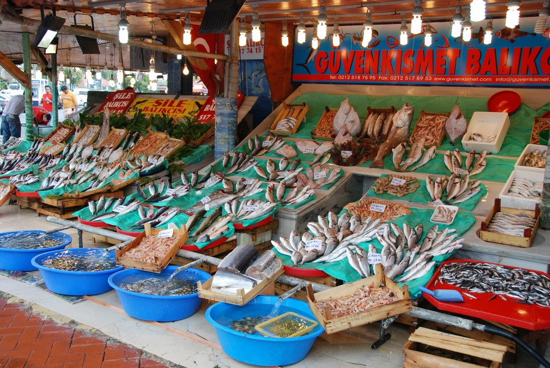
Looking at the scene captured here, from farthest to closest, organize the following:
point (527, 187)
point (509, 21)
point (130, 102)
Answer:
1. point (130, 102)
2. point (527, 187)
3. point (509, 21)

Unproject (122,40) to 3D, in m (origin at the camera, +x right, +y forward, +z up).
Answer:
(-2.19, 6.85, 2.06)

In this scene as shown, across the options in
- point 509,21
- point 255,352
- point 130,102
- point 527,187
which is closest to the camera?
point 255,352

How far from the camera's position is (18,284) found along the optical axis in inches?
209

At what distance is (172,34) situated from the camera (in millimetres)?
9469

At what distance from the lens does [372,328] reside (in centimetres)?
450

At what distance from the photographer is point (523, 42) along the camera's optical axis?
8008mm

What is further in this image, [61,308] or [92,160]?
[92,160]

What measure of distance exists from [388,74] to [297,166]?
3078mm

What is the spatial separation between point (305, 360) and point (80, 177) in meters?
6.29

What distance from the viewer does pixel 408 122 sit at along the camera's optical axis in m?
7.80

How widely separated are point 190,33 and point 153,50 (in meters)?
9.09

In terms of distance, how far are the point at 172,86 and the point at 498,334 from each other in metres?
13.1

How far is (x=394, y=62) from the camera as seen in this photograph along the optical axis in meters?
9.23

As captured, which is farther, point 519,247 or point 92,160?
point 92,160

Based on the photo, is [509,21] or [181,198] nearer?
[509,21]

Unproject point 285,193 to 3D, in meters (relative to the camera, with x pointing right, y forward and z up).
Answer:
(0.15, 6.84, -0.13)

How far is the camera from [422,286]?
411cm

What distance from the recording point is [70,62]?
2105 cm

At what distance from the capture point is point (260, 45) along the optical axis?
11.4 meters

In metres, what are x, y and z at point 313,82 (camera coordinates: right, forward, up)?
(0.84, 10.31, 2.20)

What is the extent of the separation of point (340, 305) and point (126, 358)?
179 cm

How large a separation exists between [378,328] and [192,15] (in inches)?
313
